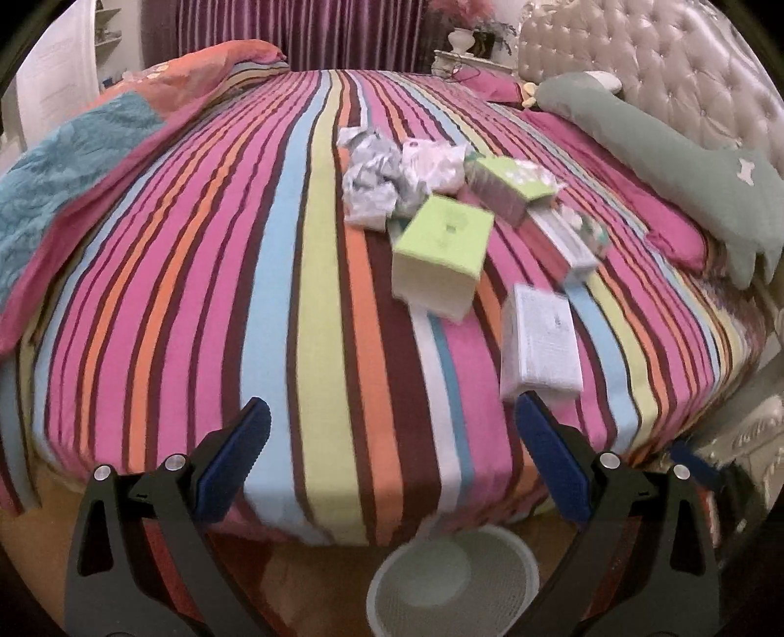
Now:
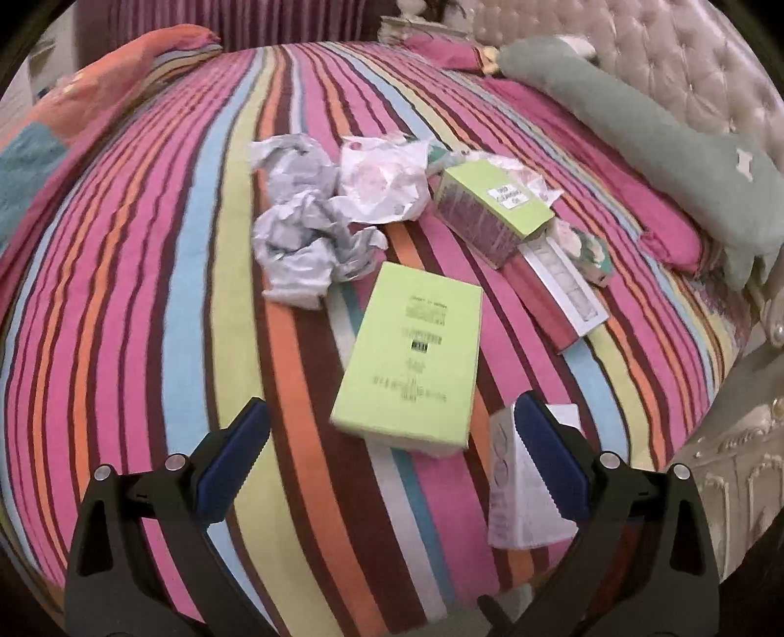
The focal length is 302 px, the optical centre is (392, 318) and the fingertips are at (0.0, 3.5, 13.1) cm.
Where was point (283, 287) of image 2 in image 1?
[362, 211]
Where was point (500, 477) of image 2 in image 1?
[508, 345]
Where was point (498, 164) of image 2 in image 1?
[519, 163]
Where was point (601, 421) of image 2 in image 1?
[598, 341]
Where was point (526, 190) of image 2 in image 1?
[537, 178]
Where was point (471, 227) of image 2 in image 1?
[493, 199]
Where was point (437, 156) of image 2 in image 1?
[473, 158]
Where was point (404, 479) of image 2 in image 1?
[435, 333]
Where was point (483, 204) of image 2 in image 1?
[501, 180]
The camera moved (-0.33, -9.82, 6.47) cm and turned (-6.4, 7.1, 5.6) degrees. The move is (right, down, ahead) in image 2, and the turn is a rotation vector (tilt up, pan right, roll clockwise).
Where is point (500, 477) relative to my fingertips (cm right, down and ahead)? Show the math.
Same point in image 1: (508, 345)
Lens distortion: too large to triangulate
Estimated depth ≈ 13.7 cm
Right of the camera ≈ 5.7 cm
Down from the camera ≈ 8.5 cm
From the fingertips = (right, down, depth) - fingertips = (5.7, 8.5, 13.7) - (0.0, 3.5, 13.1) = (5.7, 5.0, 0.6) cm
Between the fingers? no
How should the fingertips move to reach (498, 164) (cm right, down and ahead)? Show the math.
Same point in image 1: (519, 163)
Lens distortion: too large to triangulate
Estimated depth ≈ 25.8 cm
Right of the camera ≈ 10.6 cm
Down from the camera ≈ -15.2 cm
From the fingertips = (right, down, depth) - fingertips = (10.6, -15.2, 25.8) - (0.0, 3.5, 13.1) = (10.6, -18.7, 12.7) cm
Between the fingers? no
